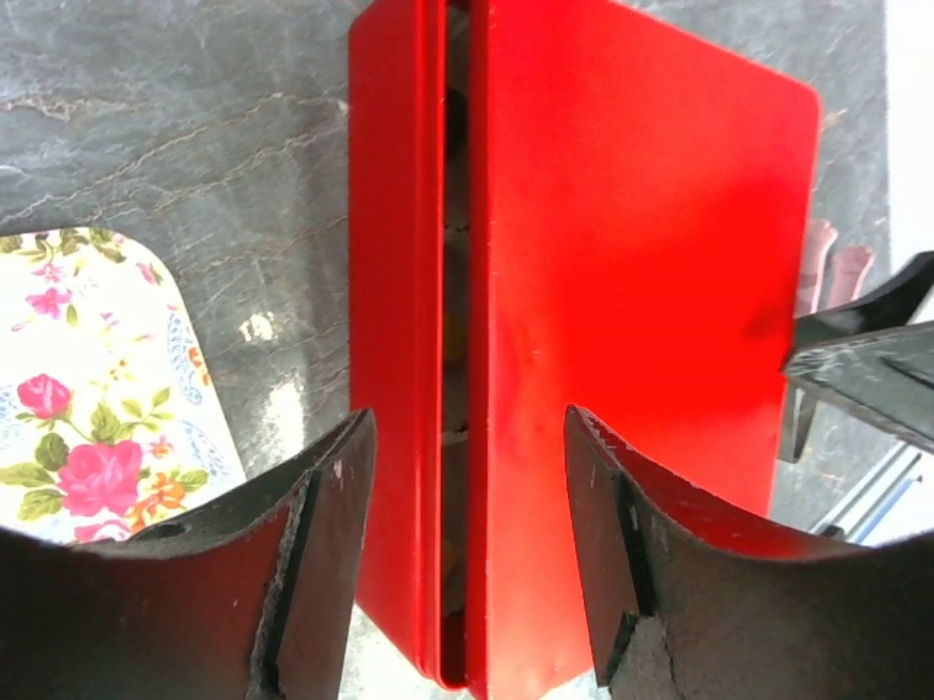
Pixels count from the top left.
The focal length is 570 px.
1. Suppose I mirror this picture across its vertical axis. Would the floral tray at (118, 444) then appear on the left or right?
Right
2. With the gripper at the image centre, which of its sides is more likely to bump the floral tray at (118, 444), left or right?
Left
